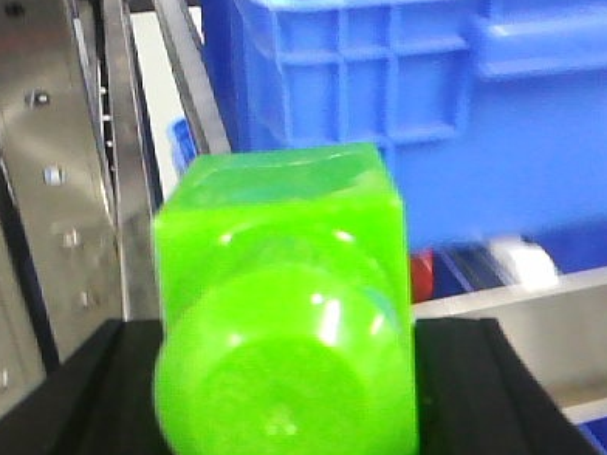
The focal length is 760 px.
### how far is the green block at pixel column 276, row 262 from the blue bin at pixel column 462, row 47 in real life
~31.1 cm

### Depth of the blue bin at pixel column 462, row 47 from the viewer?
~38.1 cm

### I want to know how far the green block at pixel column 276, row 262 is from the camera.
~9.7 cm

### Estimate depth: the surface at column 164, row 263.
~10.4 cm

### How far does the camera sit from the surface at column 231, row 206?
~10.6 cm

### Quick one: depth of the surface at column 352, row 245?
~10.4 cm

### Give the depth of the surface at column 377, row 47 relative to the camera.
~37.4 cm

